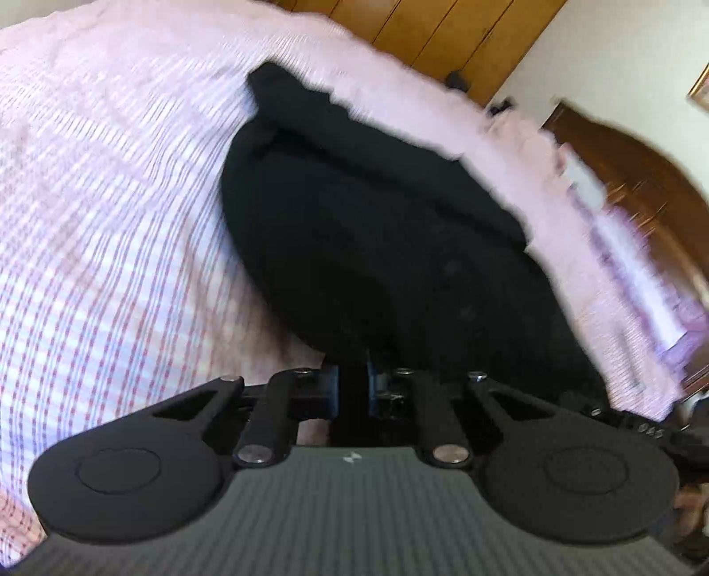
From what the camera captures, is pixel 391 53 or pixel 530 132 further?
pixel 391 53

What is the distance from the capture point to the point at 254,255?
20.4 centimetres

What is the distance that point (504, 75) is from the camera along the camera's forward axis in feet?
8.62

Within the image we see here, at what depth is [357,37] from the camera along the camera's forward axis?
2371mm

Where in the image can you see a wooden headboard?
(642, 186)

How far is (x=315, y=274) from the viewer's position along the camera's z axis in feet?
0.72

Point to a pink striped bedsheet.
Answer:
(111, 199)

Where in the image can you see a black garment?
(377, 231)

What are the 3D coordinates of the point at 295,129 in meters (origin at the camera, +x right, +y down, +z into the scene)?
(-0.064, -0.167, 0.327)

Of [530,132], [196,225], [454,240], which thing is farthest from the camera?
[530,132]

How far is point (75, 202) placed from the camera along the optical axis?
5.93 inches

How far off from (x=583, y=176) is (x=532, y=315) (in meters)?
1.42

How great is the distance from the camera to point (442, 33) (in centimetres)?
234.3

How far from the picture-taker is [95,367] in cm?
11.2

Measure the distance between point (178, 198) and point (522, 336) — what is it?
1.060 ft

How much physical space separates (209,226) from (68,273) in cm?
9.7

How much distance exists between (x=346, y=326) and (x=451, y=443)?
0.14 metres

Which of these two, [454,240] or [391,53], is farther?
[391,53]

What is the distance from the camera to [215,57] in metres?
0.39

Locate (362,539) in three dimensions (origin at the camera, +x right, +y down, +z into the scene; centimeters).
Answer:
(0.1, 3.9, 4.1)
